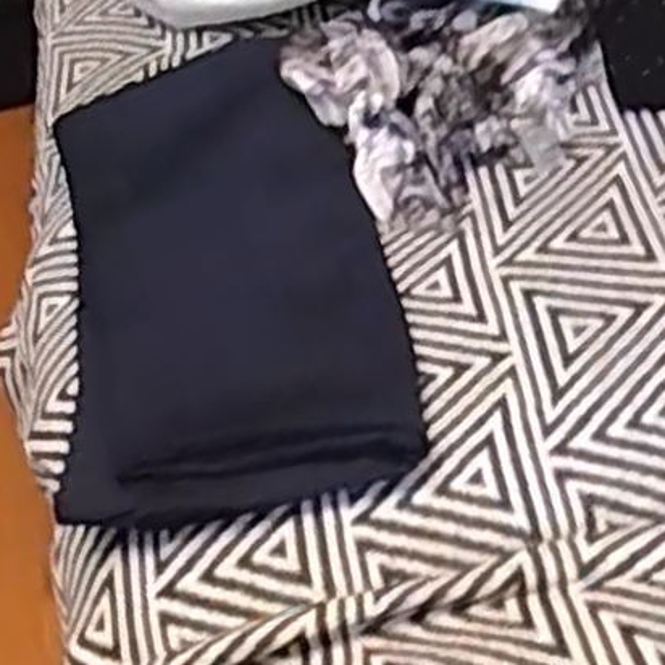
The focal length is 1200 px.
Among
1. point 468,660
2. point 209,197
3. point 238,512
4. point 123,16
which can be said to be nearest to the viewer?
point 468,660

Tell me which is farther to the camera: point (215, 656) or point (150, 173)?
point (150, 173)

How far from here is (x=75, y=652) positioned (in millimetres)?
667

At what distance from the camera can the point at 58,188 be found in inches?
33.55

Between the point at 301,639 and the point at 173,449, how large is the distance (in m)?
0.115

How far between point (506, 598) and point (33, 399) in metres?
0.310

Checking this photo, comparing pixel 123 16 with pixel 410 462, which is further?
pixel 123 16

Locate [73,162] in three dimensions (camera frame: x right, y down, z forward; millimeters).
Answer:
(-174, -114, 792)

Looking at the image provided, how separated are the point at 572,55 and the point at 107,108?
1.079 ft

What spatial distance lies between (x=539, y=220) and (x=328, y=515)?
24.9cm

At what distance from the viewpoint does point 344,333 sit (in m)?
0.682

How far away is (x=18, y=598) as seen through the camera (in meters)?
1.043

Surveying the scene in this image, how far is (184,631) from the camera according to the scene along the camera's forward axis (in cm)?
63.5

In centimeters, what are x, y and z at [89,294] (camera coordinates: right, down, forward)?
(-14.7, -2.3, 72.1)

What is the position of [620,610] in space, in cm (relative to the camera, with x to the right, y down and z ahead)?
(13.9, 13.3, 59.6)

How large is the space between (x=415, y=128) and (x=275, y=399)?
0.846ft

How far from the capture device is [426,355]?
707 mm

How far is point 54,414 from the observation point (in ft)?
2.378

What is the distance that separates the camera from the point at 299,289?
695 mm

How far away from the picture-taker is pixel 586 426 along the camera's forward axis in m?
0.671

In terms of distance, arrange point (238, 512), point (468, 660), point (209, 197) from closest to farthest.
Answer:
1. point (468, 660)
2. point (238, 512)
3. point (209, 197)

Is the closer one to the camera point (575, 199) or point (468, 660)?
point (468, 660)

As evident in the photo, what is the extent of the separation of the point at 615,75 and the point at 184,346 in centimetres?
38.3
